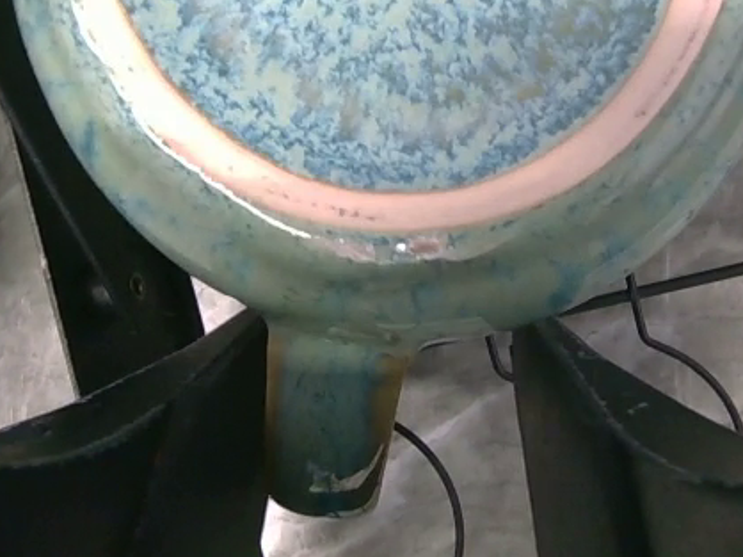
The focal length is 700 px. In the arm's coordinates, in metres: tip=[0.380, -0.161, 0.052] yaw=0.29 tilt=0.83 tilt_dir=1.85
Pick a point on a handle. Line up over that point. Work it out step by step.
Handle: pixel (331, 388)
Where the gripper would land: (401, 311)
Gap right in the image ≈ -0.008 m
Gap up in the image ≈ -0.003 m
Image right, in the arm's axes = (cos(yaw), sin(yaw)) = (cos(0.29), sin(0.29)) = (0.958, 0.286)
Image up, in the arm's axes = (-sin(yaw), cos(yaw)) = (-0.286, 0.958)
Move = gap right · image right + gap up · image up = -0.008 · (0.958, 0.286) + (-0.003) · (-0.286, 0.958) = (-0.007, -0.005) m
Target = tip + move = (0.380, -0.161) + (-0.007, -0.005) = (0.373, -0.166) m
Length of the move = √((-0.007)² + (-0.005)²) = 0.009 m
Lined up to begin with (within 0.02 m)? 0.009 < 0.02, so yes
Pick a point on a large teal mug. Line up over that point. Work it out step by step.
Large teal mug: pixel (406, 64)
Where the gripper would land: (401, 311)
Gap right in the image ≈ 0.003 m
Gap up in the image ≈ 0.039 m
Image right, in the arm's axes = (cos(yaw), sin(yaw)) = (cos(0.29), sin(0.29)) = (0.958, 0.286)
Image up, in the arm's axes = (-sin(yaw), cos(yaw)) = (-0.286, 0.958)
Move = gap right · image right + gap up · image up = 0.003 · (0.958, 0.286) + 0.039 · (-0.286, 0.958) = (-0.008, 0.038) m
Target = tip + move = (0.380, -0.161) + (-0.008, 0.038) = (0.372, -0.123) m
Length of the move = √((-0.008)² + 0.038²) = 0.039 m
Lined up to begin with (within 0.02 m)? 0.039 ≥ 0.02, so no
